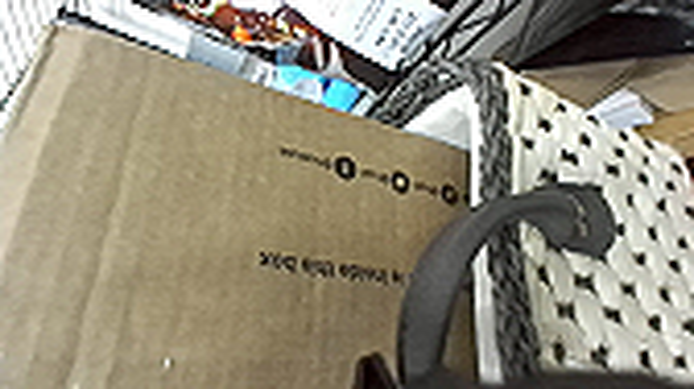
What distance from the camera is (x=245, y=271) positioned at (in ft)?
0.55

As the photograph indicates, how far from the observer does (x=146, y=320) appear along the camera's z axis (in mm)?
147

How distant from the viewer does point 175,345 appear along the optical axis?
0.15 metres

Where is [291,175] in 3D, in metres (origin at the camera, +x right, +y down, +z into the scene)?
(-0.024, -0.011, 0.189)

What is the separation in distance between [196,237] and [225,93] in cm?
7.6

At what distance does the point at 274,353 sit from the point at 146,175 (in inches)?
3.88

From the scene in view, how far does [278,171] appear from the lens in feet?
0.61

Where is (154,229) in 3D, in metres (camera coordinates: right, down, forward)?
(-0.080, 0.014, 0.157)

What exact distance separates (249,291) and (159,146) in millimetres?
79

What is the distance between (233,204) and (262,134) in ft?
0.13

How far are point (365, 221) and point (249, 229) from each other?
62 mm

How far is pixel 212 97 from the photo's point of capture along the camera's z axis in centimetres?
18.3

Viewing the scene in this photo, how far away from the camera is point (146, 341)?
14.4 centimetres

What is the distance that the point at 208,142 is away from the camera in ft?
0.58

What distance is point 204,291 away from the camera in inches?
6.23

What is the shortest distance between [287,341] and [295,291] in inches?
0.88

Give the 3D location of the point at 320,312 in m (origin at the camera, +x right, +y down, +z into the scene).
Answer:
(-0.008, 0.055, 0.174)

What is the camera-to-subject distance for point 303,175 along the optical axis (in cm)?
19.0
